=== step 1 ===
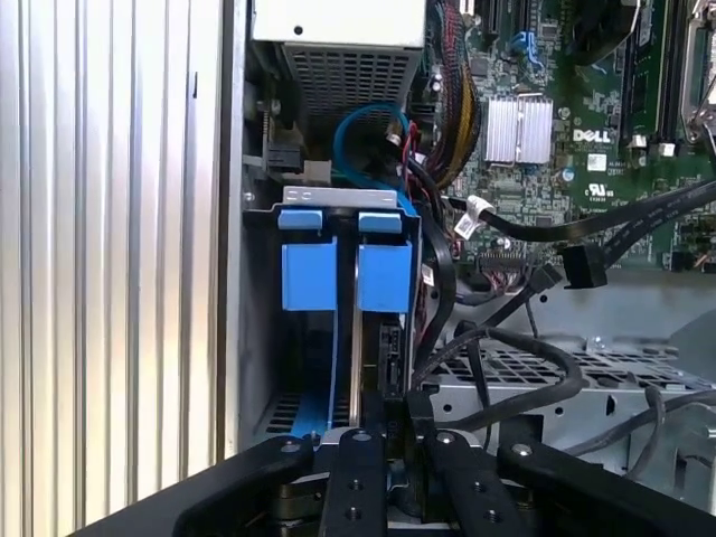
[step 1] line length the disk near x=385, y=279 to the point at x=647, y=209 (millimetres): 106
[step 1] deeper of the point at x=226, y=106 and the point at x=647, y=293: point at x=647, y=293
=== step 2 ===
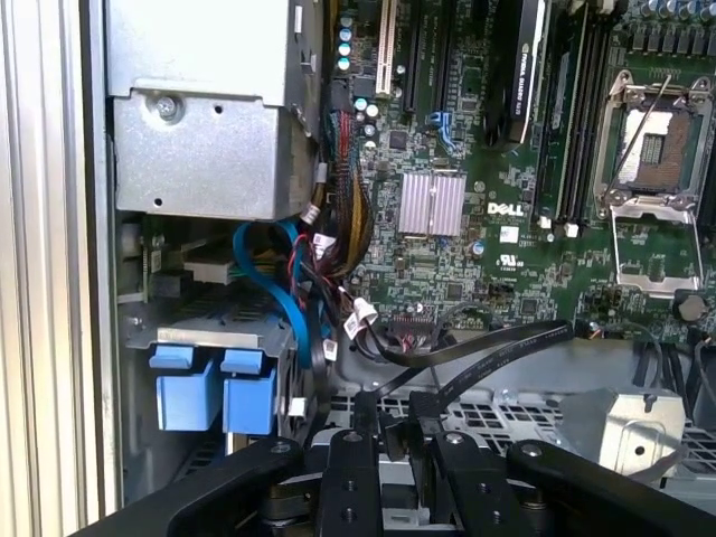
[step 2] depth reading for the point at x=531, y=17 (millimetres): 228
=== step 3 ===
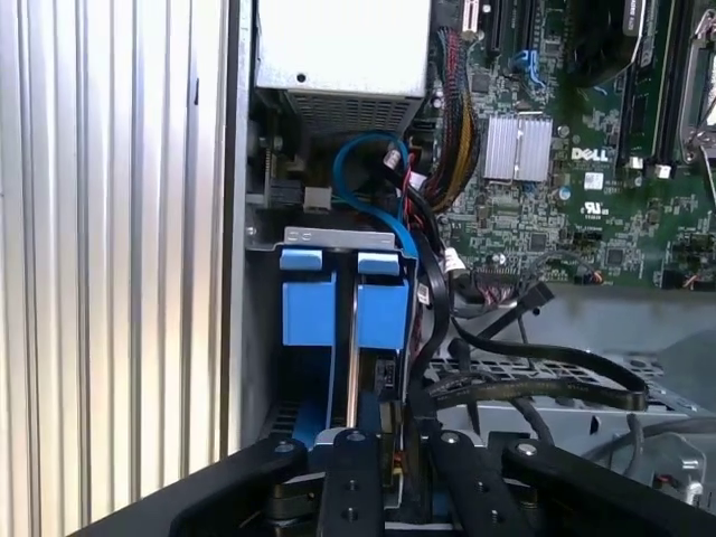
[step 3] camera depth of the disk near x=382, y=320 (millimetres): 181
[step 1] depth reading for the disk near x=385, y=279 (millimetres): 173
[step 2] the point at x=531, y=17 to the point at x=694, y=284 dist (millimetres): 210
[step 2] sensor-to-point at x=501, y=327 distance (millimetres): 337
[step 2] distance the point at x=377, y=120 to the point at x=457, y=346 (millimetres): 170
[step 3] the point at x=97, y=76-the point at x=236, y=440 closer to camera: point at x=236, y=440
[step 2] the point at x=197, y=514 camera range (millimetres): 88
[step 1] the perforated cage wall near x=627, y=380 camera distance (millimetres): 252
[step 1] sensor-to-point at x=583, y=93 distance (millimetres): 302
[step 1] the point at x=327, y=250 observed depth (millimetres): 172
